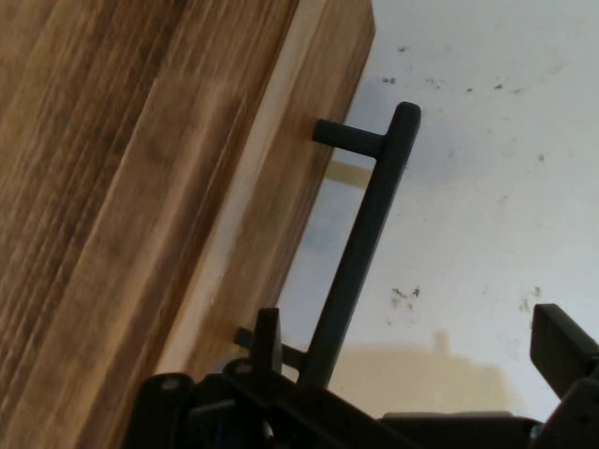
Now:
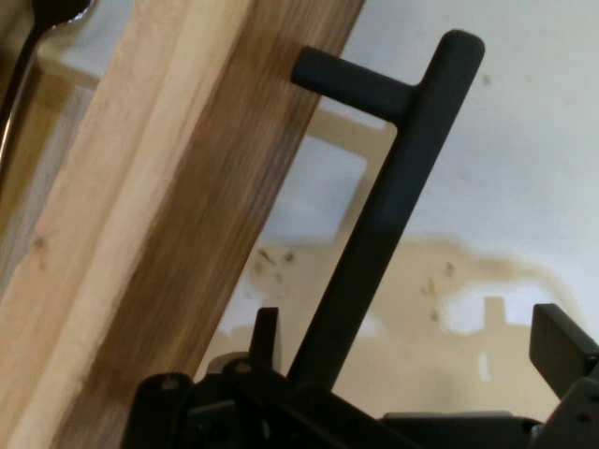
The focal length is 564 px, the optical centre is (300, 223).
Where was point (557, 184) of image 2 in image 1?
out of view
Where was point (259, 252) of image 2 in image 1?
[394, 285]
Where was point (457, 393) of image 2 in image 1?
hidden
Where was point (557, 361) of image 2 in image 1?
on the gripper
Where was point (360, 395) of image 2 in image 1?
[482, 381]
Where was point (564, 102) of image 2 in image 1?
out of view
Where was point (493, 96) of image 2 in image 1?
[550, 164]
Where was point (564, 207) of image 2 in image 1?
out of view
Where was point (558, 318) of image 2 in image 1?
on the gripper
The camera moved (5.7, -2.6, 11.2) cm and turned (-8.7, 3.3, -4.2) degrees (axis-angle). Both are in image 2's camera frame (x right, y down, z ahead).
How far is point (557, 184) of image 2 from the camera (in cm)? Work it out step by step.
In image 1: out of view, so can't triangulate
Estimated depth ≈ 23.9 cm
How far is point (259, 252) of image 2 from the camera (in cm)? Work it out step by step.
In image 1: (394, 285)
Lens distortion: small
With the camera's turn undone = (394, 285) rotated by (8.7, -3.3, 4.2) degrees = (359, 204)
Parallax in x = 359 - 259 = 100 px
Pixels from centre = 359 - 300 = 59 px
Depth = (focal length * move right - pixels from centre * move ahead) / parallax = (564 * 5.7 - 59 * 11.2) / 100 = (3214.8 - 660.8) / 100 = 2554 / 100 = 25.5 cm
